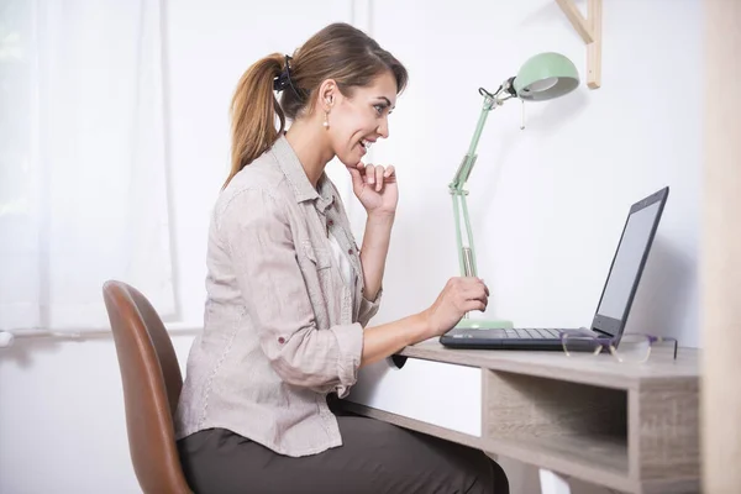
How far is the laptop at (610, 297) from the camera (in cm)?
113.8
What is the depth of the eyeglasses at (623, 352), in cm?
99.3
